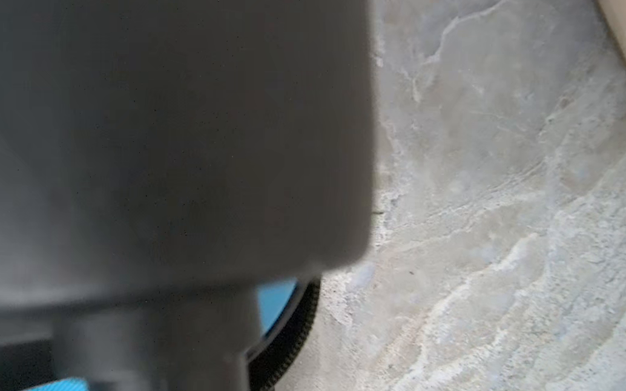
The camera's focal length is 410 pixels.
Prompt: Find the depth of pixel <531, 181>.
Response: 10.5 inches

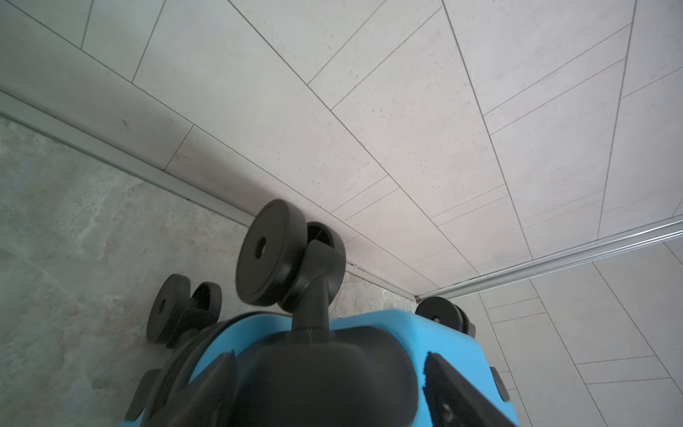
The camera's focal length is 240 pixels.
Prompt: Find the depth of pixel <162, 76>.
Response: 9.1 inches

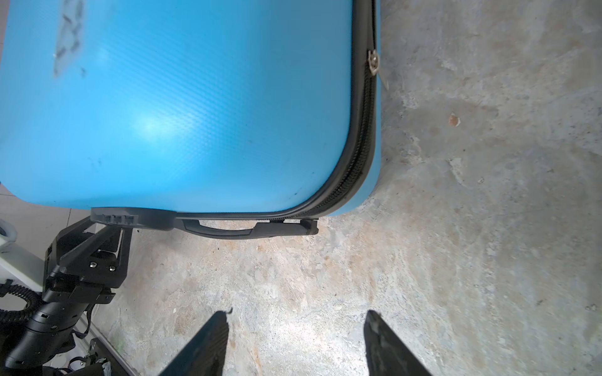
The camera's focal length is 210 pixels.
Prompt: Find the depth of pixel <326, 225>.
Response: 9.3 inches

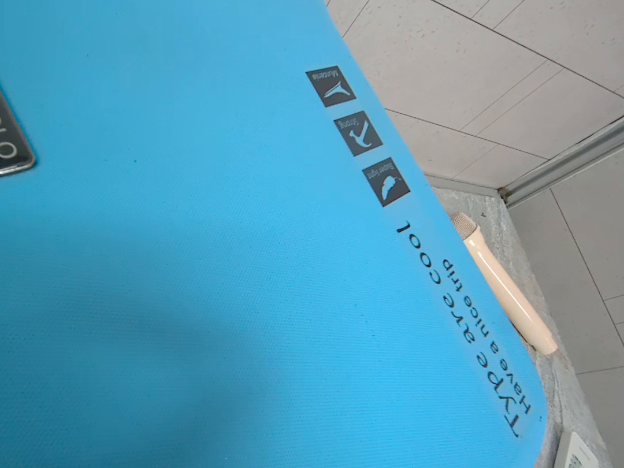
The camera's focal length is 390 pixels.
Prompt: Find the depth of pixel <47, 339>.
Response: 3.8 inches

